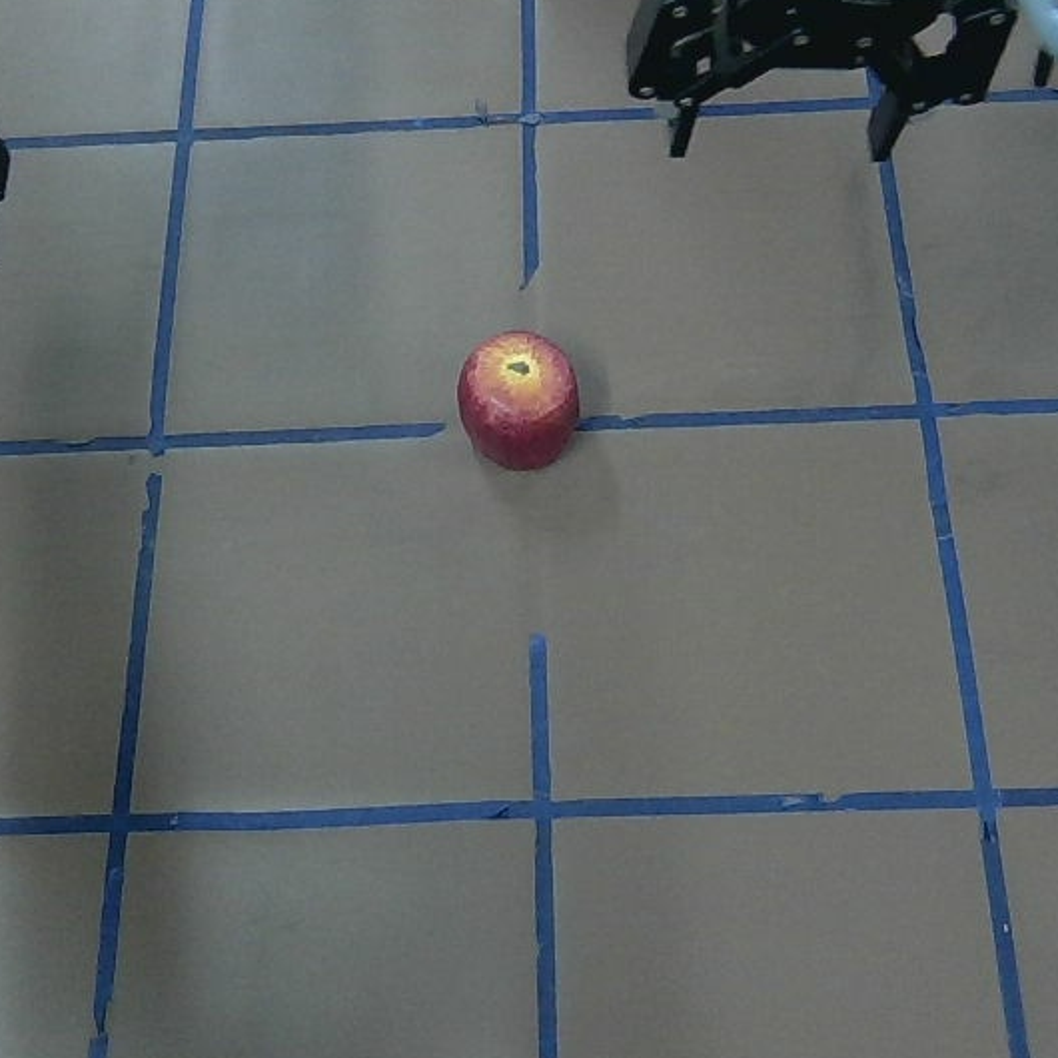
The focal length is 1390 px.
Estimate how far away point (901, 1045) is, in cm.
72.5
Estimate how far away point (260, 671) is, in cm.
83.0
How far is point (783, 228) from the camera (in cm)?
93.7
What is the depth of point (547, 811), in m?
0.783
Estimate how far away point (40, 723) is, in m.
0.824
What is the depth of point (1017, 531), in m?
0.838
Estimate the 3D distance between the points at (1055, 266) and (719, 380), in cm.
23.5
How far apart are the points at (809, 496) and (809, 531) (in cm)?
2.5
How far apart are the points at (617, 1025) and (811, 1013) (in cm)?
10.3
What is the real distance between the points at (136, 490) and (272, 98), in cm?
30.7
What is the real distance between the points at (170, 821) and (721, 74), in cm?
51.2
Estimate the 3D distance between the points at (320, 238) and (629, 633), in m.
0.346
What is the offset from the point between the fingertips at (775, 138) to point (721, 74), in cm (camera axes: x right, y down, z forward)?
-3.5, -1.1, -6.7
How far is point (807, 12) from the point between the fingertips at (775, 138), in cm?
12.7
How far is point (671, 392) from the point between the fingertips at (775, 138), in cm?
27.3
